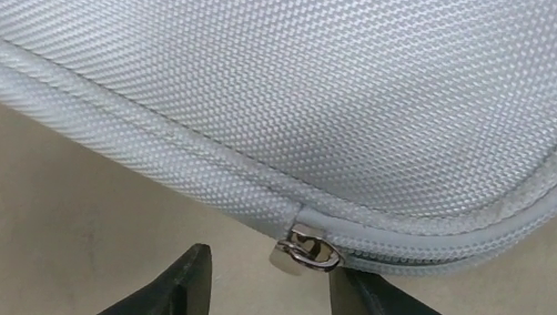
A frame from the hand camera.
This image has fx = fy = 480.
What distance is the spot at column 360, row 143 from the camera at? 10.2 cm
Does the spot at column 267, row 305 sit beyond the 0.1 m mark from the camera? yep
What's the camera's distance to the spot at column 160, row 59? 10.6 cm
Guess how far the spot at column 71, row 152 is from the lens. 21.0 cm
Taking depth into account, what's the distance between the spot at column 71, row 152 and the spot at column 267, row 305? 10.8 cm
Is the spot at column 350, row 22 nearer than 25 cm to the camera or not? yep
